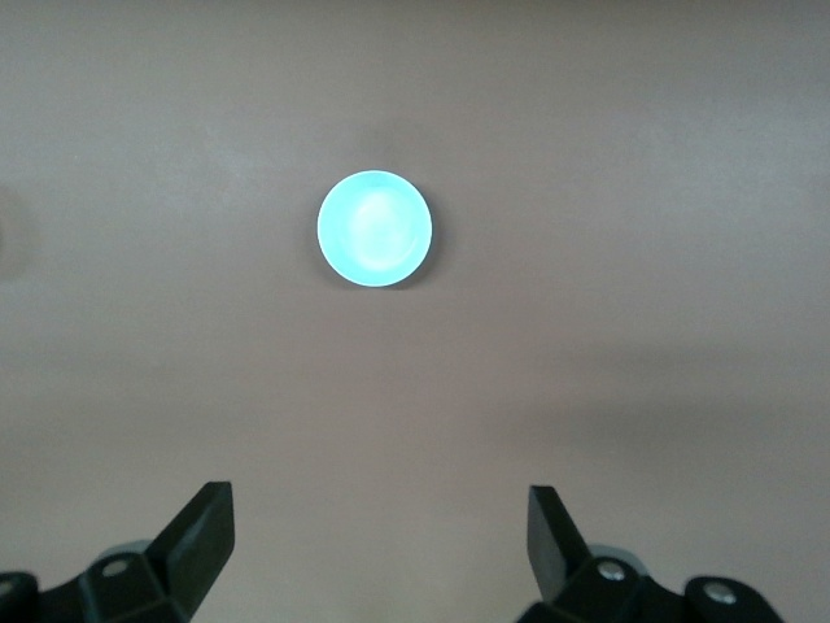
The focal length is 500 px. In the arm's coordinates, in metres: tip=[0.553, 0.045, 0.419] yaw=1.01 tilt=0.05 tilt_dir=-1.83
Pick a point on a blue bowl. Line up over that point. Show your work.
Blue bowl: at (374, 230)
Where the gripper would land: (423, 317)
Offset right in the image ~ -0.053 m
Offset up in the image ~ 0.100 m
Image right, in the arm's axes = (cos(yaw), sin(yaw)) = (cos(1.01), sin(1.01)) = (0.532, 0.847)
Image up, in the arm's axes = (-sin(yaw), cos(yaw)) = (-0.847, 0.532)
Move = offset right * image right + offset up * image up = -0.053 * (0.532, 0.847) + 0.100 * (-0.847, 0.532) = (-0.113, 0.008) m
Target = tip + move = (0.553, 0.045) + (-0.113, 0.008) = (0.440, 0.053) m
Distance to move = sqrt((-0.113)**2 + 0.008**2) = 0.113 m
Lined up before moving (within 0.02 m)? 0.113 >= 0.02, so no
